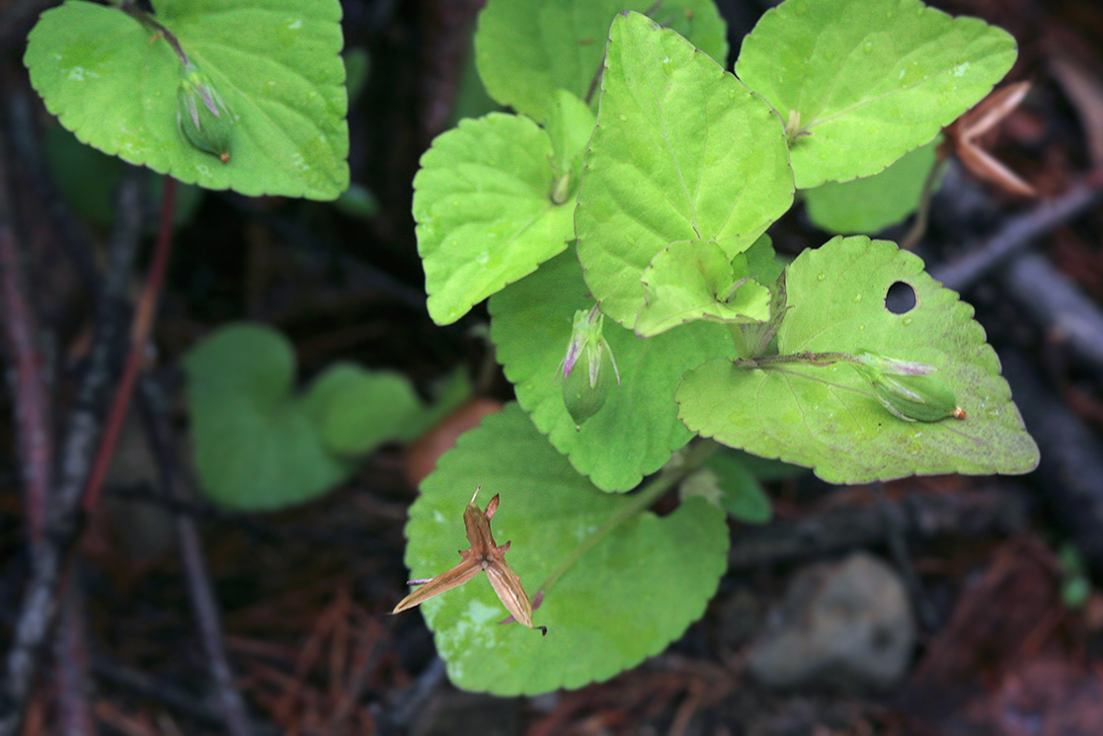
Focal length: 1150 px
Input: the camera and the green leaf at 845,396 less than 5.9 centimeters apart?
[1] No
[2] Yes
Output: [1]
